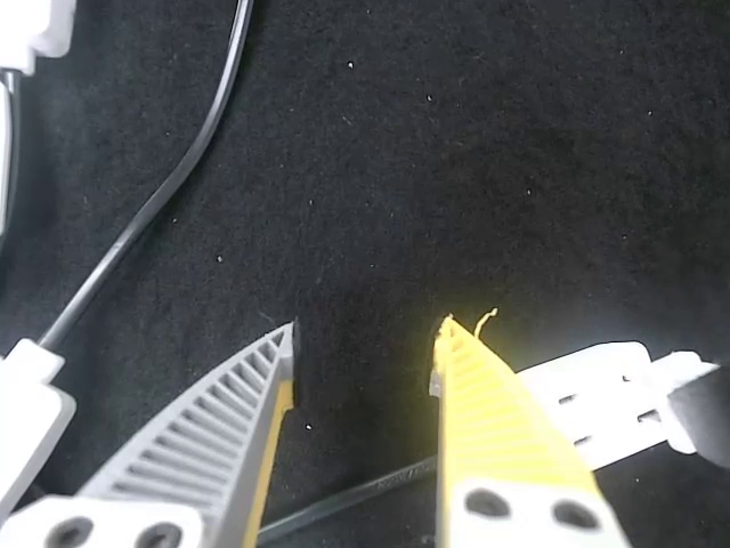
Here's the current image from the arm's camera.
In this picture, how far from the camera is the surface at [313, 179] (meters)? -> 0.171 m
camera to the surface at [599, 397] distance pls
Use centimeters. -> 14.9 cm
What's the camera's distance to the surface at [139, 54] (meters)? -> 0.171 m
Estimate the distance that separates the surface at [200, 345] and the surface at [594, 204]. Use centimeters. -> 14.1 cm
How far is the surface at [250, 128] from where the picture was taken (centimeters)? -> 17.2 cm
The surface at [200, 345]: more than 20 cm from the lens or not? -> no
